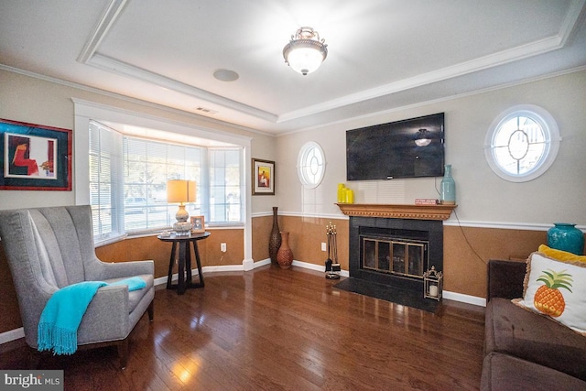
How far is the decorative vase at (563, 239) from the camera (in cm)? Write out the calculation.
Endpoints: (546, 239), (584, 239)
Physical span ~ 32.7 cm
Span in the image = 584 - 546 = 38 px
Focal length ~ 250 px
Distance from the camera = focal length * physical span / span in the image = 250 * 32.7 / 38 = 215.1 cm
